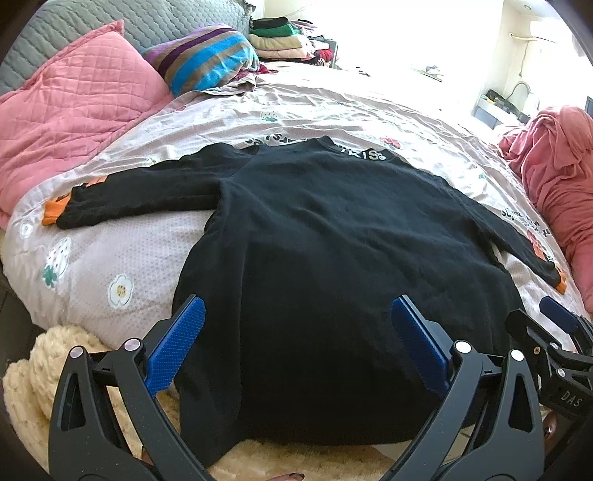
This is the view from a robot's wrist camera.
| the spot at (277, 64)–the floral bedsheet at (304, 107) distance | 1132 mm |
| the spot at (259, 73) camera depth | 948 mm |
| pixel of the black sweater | (326, 237) |
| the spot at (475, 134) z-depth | 830 mm |
